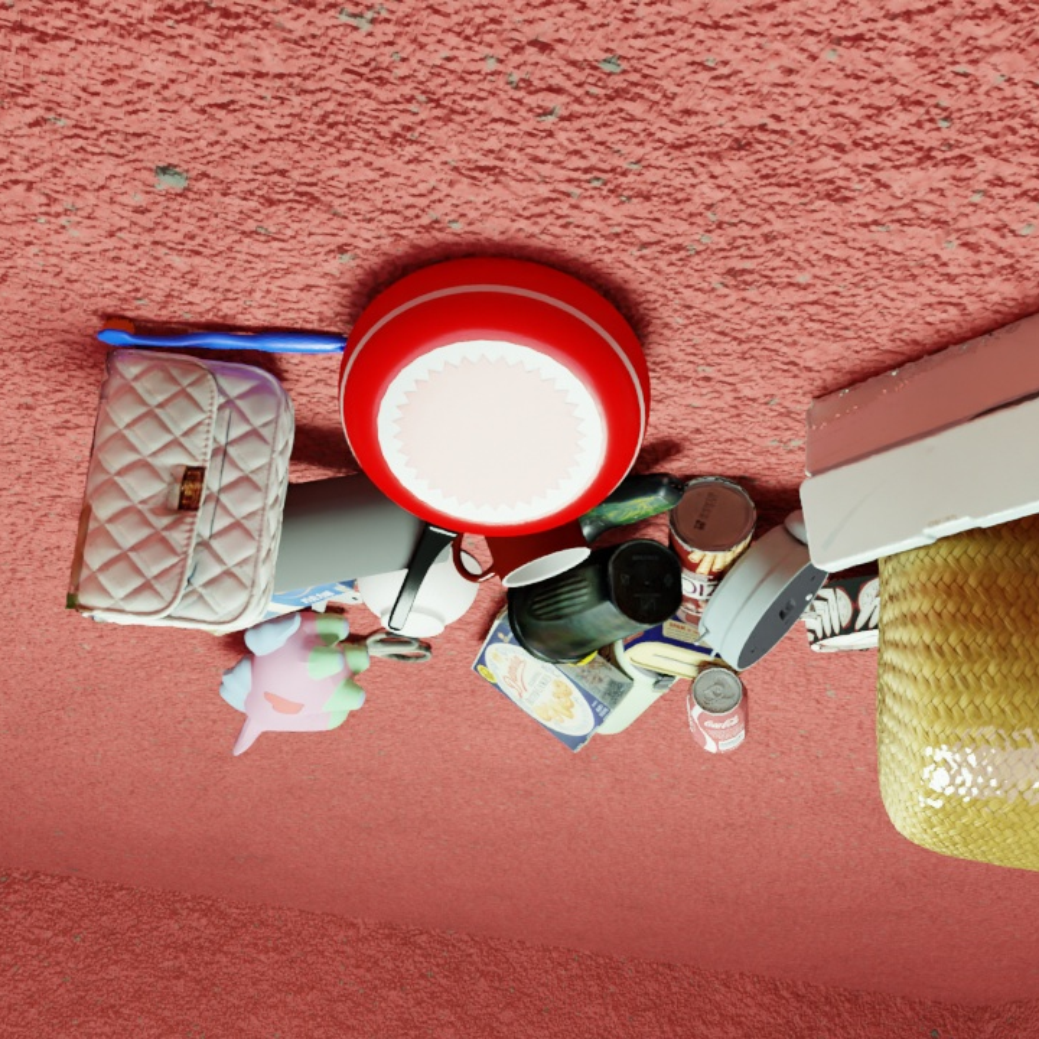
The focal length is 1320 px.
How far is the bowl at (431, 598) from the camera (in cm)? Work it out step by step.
Edge pixels: (364, 605), (479, 564)
Actual size across the view ≈ 11.3 cm
Size in pixels = √((479 − 364)² + (605 − 564)²) = 122 px
Depth = focal length × actual size ÷ size in pixels = 1320 × 11.3 ÷ 122 = 122.3 cm
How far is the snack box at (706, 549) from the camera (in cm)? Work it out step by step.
Edge pixels: (752, 500), (677, 614)
Actual size across the view ≈ 11.3 cm
Size in pixels = √((752 − 677)² + (614 − 500)²) = 136 px
Depth = focal length × actual size ÷ size in pixels = 1320 × 11.3 ÷ 136 = 109.7 cm
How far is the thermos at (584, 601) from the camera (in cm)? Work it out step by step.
Edge pixels: (514, 638), (680, 562)
Actual size across the view ≈ 15.6 cm
Size in pixels = √((680 − 514)² + (638 − 562)²) = 183 px
Depth = focal length × actual size ÷ size in pixels = 1320 × 15.6 ÷ 183 = 112.5 cm
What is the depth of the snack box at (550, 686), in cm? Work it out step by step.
Edge pixels: (490, 627), (605, 719)
Actual size across the view ≈ 14.8 cm
Size in pixels = √((605 − 490)² + (719 − 627)²) = 147 px
Depth = focal length × actual size ÷ size in pixels = 1320 × 14.8 ÷ 147 = 132.9 cm
